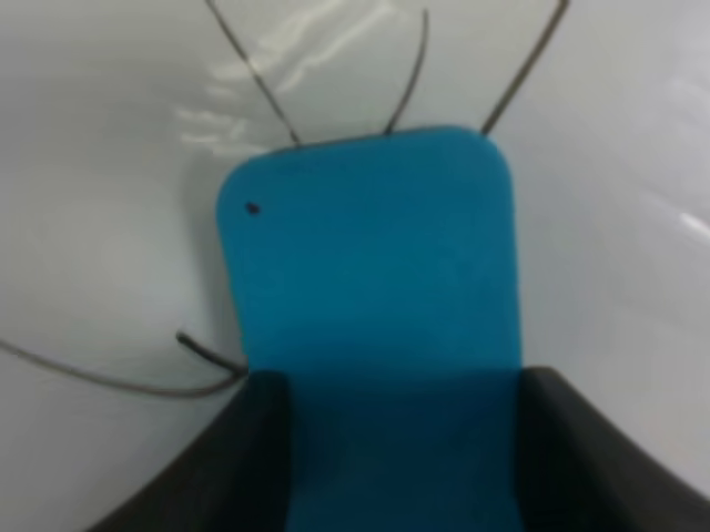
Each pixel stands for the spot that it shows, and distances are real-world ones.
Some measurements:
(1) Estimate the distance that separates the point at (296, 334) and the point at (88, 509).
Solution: 6.0 centimetres
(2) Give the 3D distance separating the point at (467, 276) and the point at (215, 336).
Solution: 4.9 centimetres
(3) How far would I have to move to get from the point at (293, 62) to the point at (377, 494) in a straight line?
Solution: 7.7 centimetres
